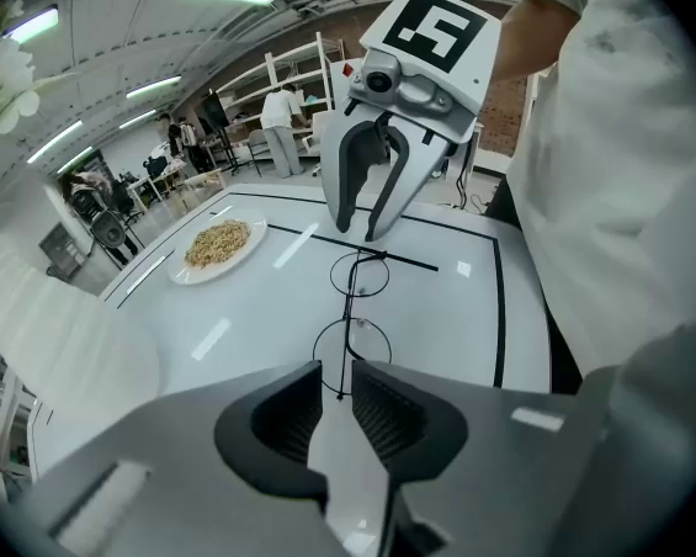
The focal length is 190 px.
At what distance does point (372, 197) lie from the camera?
0.28 m

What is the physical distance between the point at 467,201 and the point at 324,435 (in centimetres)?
222.8

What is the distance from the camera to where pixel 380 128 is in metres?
0.13

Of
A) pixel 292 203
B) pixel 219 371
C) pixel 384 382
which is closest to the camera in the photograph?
pixel 384 382

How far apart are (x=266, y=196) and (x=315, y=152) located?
2803 mm

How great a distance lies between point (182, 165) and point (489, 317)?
3.39 metres

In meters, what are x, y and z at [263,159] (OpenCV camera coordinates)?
(-1.914, -2.715, 3.498)

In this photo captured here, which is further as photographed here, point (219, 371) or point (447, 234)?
point (447, 234)

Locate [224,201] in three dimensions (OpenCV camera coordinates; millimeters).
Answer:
(-263, -165, 330)

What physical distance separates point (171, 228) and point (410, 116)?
1.499ft

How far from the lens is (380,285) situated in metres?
0.17

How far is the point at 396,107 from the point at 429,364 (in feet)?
0.62

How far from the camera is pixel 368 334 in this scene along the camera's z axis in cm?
13.7

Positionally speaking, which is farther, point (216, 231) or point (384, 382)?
point (216, 231)

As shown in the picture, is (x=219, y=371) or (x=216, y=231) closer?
(x=219, y=371)

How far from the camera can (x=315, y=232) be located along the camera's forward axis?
8.78 inches

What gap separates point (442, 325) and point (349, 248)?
0.12 meters

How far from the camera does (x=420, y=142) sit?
115 millimetres

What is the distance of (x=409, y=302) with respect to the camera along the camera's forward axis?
0.15 metres

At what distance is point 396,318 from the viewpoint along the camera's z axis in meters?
0.14

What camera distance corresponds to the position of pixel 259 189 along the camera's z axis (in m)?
0.35

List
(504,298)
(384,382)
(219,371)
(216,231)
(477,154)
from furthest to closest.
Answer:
1. (477,154)
2. (216,231)
3. (504,298)
4. (219,371)
5. (384,382)

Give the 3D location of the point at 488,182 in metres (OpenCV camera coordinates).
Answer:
(1.925, -1.263, 2.015)
